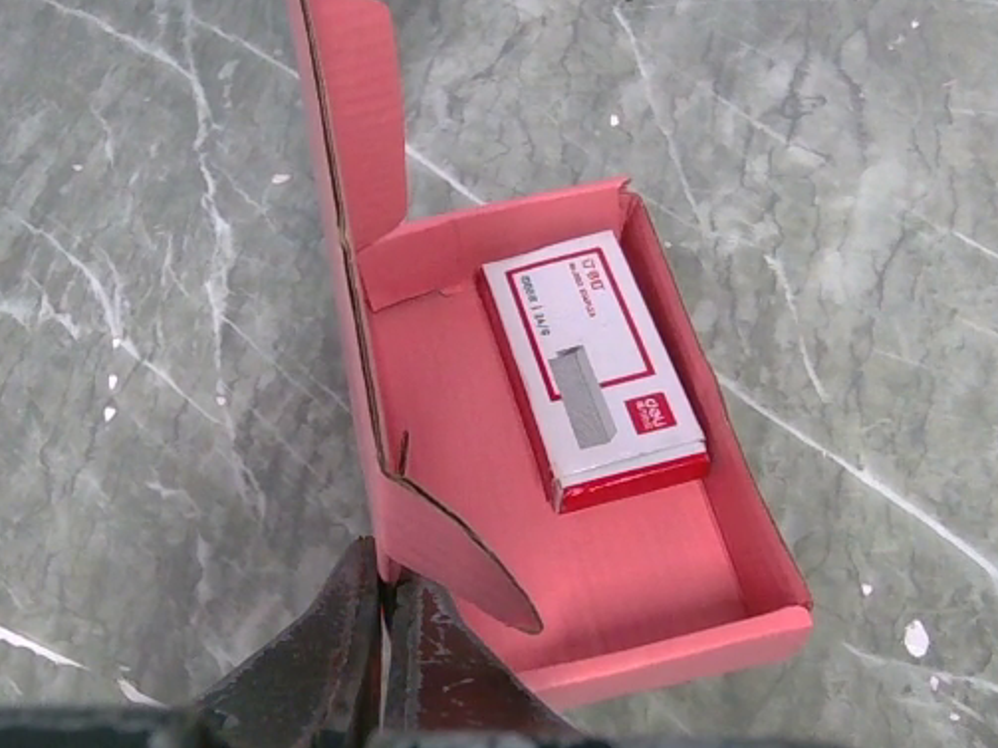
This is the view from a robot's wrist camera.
> Which horizontal direction in the frame should the gripper slide to get away from the small red-and-white carton seen at (602, 399)?
left
> For reaching the paper box seen at (631, 594), does the small red-and-white carton seen at (602, 399) go up or down in the picture?
down
> Is the end effector's horizontal position to the left of the paper box seen at (631, 594)? (Y/N)
Y
> Would a 2 inches advance along the gripper axis leave the fingertips short of the level of the small red-and-white carton seen at (602, 399)? (Y/N)
Y
